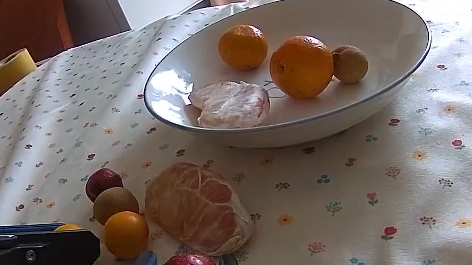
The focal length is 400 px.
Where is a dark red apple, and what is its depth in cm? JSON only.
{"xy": [103, 178], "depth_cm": 25.0}
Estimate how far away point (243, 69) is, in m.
0.323
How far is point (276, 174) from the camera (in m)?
0.223
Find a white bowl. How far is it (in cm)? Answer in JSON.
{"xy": [380, 27], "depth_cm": 26.4}
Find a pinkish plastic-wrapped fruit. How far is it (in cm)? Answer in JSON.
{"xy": [192, 202], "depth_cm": 20.3}
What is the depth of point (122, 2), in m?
1.049
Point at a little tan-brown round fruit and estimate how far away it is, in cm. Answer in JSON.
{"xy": [348, 60], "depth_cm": 24.2}
